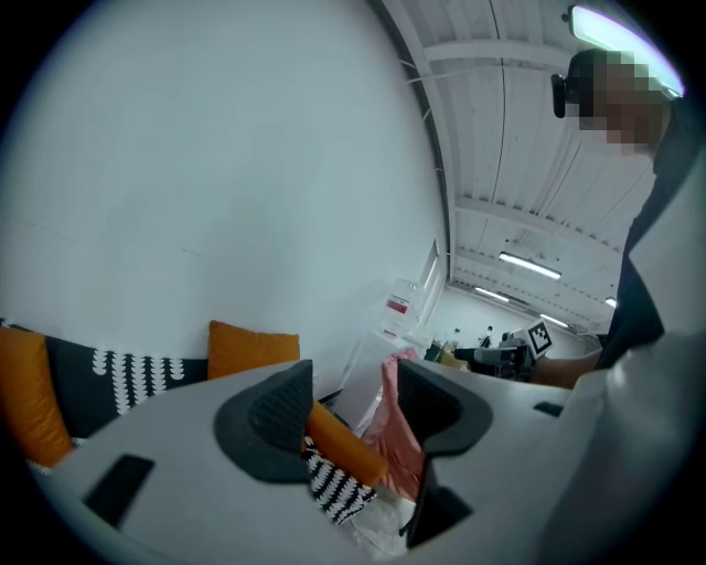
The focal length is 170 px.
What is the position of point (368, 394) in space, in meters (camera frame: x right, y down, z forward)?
(0.121, 0.856, 1.124)

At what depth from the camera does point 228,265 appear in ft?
1.52

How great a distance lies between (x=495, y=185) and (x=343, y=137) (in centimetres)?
202.5

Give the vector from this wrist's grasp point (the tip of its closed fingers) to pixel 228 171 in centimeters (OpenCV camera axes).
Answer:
(-36.9, -37.5, 25.6)

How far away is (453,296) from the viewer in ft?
19.24

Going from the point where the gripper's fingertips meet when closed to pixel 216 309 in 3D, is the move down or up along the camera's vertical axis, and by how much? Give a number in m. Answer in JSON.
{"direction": "down", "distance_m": 0.039}

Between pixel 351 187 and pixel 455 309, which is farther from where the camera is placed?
pixel 455 309

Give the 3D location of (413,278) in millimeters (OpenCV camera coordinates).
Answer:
(770, -42, 2066)

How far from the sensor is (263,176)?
1.475 feet

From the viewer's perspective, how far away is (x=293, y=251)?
64.4cm

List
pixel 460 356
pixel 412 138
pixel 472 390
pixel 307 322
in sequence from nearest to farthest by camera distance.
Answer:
pixel 472 390
pixel 460 356
pixel 307 322
pixel 412 138

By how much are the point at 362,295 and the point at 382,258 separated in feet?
1.04

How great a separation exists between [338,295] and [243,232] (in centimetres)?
60.9

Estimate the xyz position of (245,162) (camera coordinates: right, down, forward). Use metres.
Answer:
(-0.326, -0.363, 0.391)

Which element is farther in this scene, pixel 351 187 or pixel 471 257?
pixel 471 257

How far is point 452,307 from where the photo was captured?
228.16 inches

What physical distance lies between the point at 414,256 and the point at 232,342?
1.81 meters

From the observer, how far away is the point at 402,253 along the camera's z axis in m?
1.52

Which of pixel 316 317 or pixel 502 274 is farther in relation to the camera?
pixel 502 274

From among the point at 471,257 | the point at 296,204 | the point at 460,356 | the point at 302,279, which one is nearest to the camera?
the point at 460,356

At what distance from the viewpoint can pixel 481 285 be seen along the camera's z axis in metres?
4.95

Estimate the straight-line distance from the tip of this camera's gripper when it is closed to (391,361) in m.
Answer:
0.83

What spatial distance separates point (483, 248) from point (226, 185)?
4.14 metres

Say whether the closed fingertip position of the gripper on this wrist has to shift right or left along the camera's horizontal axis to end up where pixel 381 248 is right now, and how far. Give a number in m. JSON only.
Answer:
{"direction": "right", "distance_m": 0.196}

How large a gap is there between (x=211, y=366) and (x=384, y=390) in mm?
680

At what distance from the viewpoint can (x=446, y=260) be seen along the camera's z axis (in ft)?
13.67

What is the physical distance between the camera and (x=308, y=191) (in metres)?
0.60
